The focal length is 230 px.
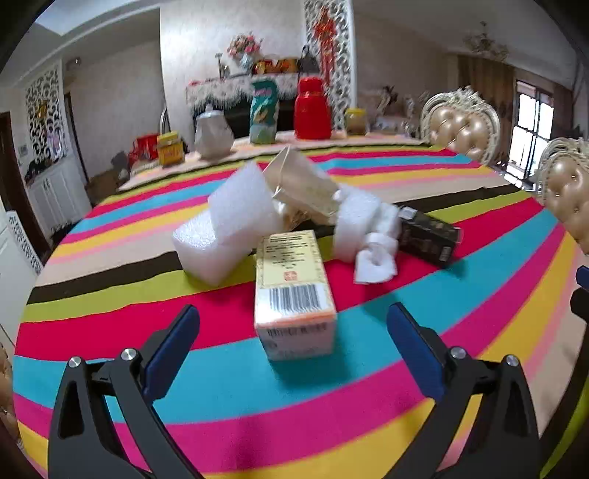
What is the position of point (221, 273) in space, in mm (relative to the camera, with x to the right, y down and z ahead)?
(-74, 31, 219)

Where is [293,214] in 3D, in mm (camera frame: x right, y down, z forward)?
(-1, -32, 259)

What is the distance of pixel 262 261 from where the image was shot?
0.577ft

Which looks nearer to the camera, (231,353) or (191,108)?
(231,353)

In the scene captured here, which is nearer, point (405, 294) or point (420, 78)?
point (405, 294)

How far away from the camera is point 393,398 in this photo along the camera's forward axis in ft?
0.403

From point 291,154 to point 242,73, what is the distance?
8.489 feet

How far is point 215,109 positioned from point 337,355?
2451 millimetres

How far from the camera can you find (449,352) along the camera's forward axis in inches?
2.45

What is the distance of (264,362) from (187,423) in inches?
3.20

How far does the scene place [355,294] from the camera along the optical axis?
0.682 feet

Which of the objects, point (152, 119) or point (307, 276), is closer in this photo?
point (307, 276)

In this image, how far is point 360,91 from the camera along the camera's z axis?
9.118 ft

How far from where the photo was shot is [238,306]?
0.203 meters

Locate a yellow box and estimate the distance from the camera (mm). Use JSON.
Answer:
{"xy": [295, 290], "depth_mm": 150}

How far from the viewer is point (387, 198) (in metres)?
0.368

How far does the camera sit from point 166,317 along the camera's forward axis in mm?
190

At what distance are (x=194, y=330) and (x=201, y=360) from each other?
0.268 ft
